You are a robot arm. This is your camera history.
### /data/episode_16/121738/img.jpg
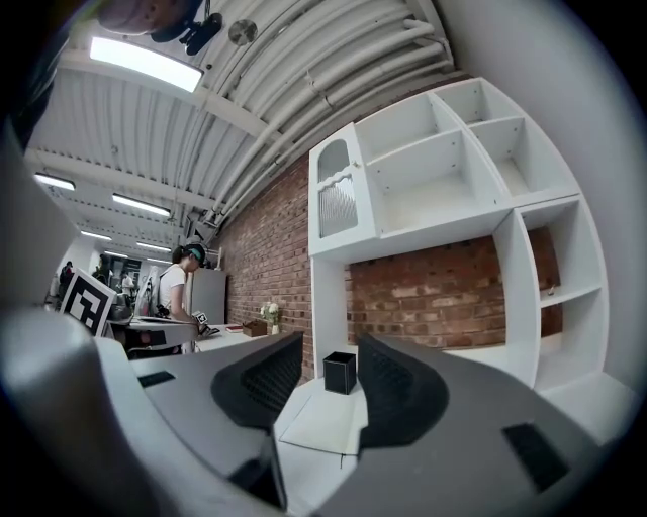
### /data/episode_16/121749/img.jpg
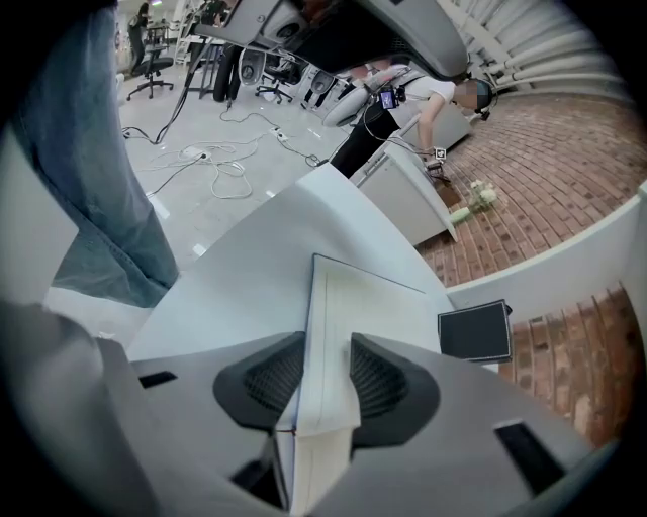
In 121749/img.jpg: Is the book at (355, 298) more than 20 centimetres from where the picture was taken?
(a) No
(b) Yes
(a)
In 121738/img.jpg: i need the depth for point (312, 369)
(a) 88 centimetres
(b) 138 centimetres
(a)
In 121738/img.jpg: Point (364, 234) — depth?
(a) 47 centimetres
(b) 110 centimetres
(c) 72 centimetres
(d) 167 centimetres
(a)
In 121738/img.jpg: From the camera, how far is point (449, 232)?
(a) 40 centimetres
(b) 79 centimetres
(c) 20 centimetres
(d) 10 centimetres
(a)
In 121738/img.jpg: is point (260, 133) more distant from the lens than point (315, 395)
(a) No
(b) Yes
(b)
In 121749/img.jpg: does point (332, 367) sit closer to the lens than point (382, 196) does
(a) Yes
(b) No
(a)
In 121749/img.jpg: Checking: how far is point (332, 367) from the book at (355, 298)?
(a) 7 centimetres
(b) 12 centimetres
(a)
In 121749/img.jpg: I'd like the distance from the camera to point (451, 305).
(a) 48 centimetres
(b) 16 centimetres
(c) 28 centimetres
(c)
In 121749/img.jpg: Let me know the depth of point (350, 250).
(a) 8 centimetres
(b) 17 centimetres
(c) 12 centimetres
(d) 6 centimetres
(b)
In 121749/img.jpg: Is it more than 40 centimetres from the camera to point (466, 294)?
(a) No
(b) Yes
(a)
